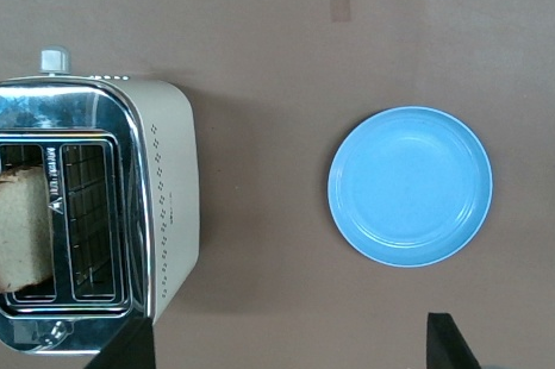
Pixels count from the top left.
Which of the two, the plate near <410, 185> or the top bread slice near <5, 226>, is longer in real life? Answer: the plate
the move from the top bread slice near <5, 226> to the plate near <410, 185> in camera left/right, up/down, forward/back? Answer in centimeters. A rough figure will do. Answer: right 36 centimeters, up 2 centimeters and forward 20 centimeters
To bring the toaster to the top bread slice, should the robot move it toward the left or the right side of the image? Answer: left
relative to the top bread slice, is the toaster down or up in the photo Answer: up
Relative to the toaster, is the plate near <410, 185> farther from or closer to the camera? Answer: farther
